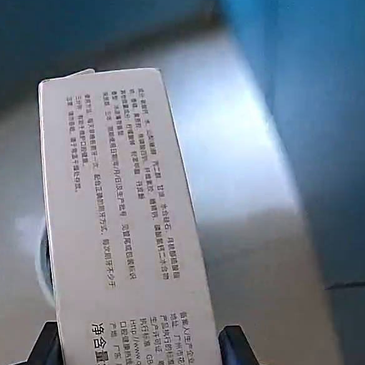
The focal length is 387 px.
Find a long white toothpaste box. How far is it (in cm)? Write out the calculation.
Location: (120, 211)
Endpoints: (65, 362), (216, 337)
Span in pixels = √((216 - 65)² + (362 - 337)²) = 153 px
Physical span ≈ 4.7 cm
Depth = focal length × physical span / span in pixels = 387 × 4.7 / 153 = 11.9 cm
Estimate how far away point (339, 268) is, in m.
0.440
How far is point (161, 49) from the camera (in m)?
0.947
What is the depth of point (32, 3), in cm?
66.2
